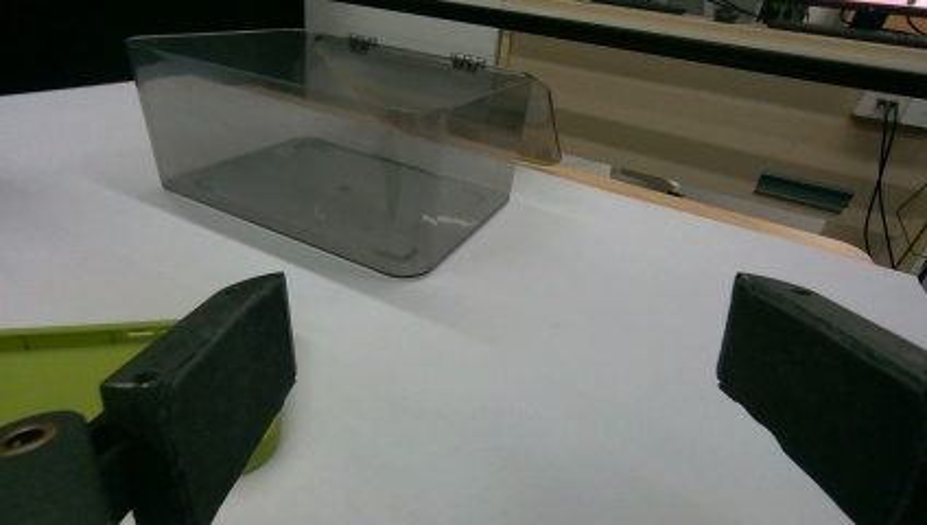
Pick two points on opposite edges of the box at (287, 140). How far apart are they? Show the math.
True size ≈ 25.0 cm
Edge pixels: (146, 115), (509, 180)
Size in the image = sqrt((509 - 146)^2 + (180 - 115)^2) = 369 px
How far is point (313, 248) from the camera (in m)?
0.296
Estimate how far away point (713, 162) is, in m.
1.310
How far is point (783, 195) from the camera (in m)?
1.271
